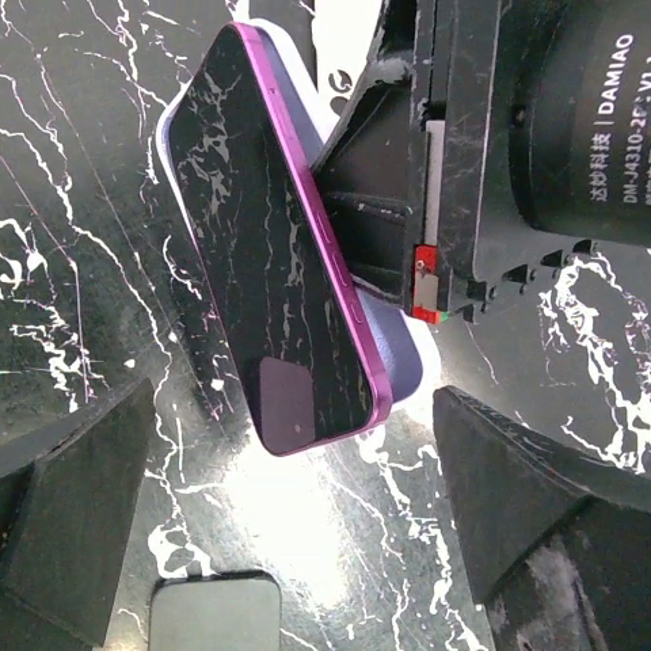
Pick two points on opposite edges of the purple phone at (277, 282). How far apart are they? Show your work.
Actual span ≈ 13.9 cm
Edges: (199, 71), (335, 439)
Apparent span = √((335 − 199)² + (439 − 71)²) = 392 px
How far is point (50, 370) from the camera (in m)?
0.277
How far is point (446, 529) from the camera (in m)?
0.331
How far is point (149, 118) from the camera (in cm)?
30.2
